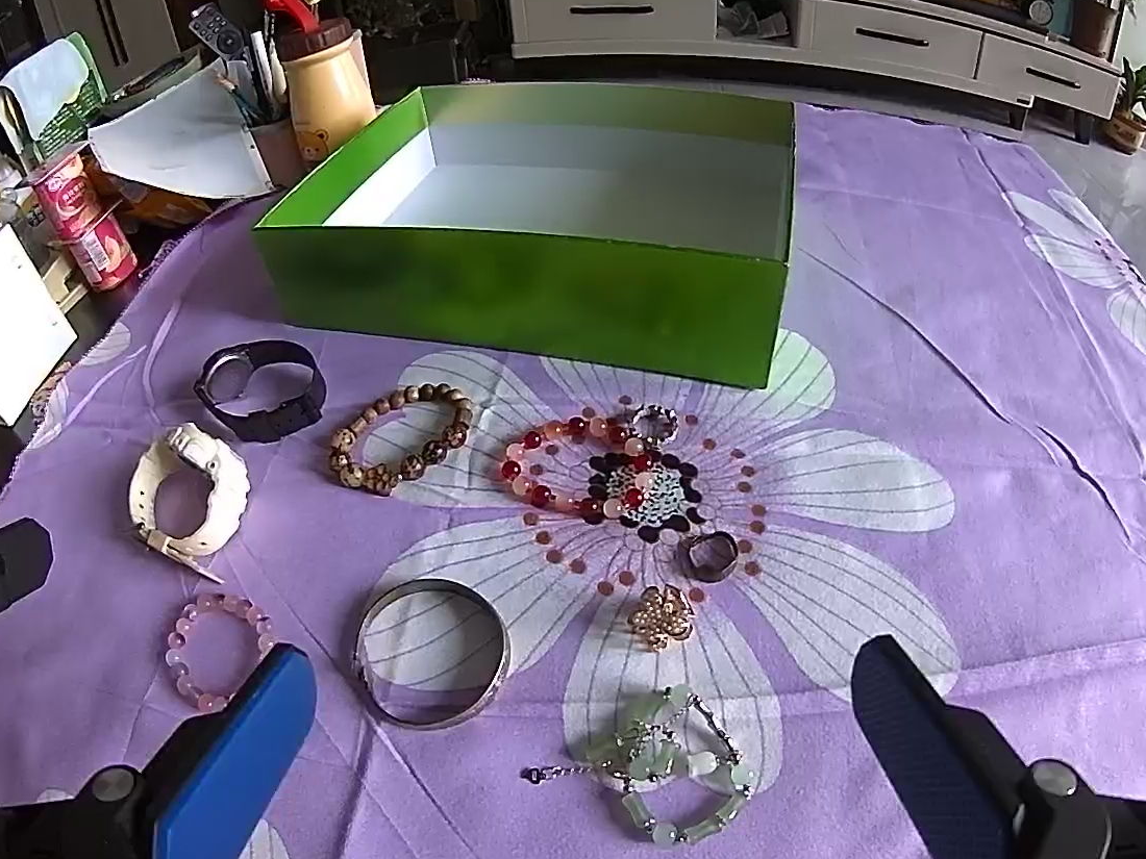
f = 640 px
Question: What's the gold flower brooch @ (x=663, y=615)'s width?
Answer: Close to 0.9 inches.

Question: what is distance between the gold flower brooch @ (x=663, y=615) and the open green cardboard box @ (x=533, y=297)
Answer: It's about 6.2 inches.

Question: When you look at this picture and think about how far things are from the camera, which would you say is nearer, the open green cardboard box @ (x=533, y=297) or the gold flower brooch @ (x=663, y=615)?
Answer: That's the gold flower brooch.

